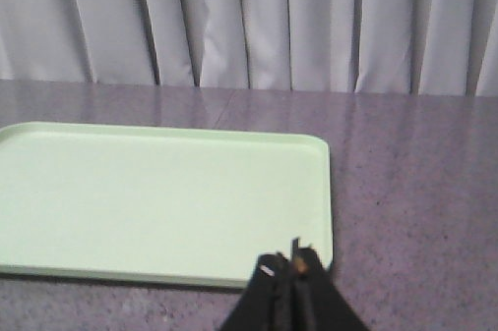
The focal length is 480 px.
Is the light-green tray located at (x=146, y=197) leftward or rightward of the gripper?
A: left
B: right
A
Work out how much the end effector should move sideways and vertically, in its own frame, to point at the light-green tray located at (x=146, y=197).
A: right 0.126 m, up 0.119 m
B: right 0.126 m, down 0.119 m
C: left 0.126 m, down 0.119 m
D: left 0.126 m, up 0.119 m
C
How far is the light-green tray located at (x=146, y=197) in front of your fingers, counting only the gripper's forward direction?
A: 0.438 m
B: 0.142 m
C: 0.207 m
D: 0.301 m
D
